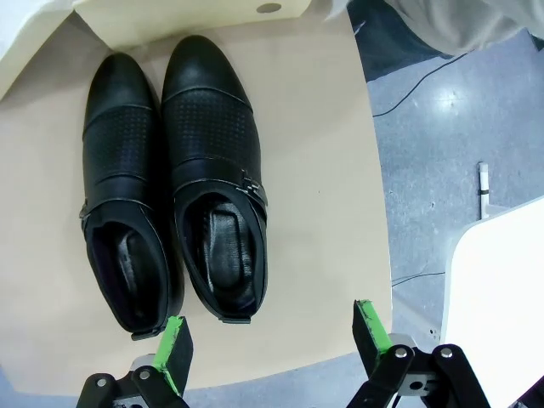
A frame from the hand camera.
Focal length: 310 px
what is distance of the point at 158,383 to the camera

About 82 millimetres from the camera.

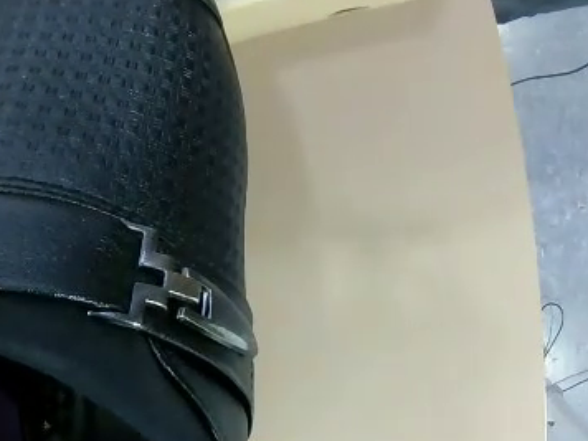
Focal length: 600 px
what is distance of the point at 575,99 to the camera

About 1272 millimetres from the camera.

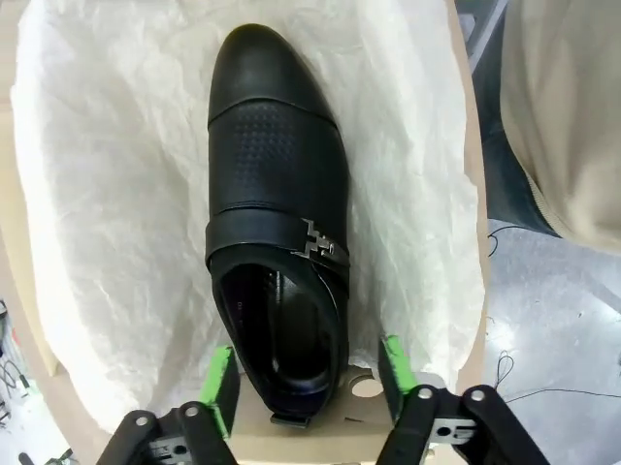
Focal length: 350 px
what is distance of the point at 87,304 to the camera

About 185 millimetres from the camera.

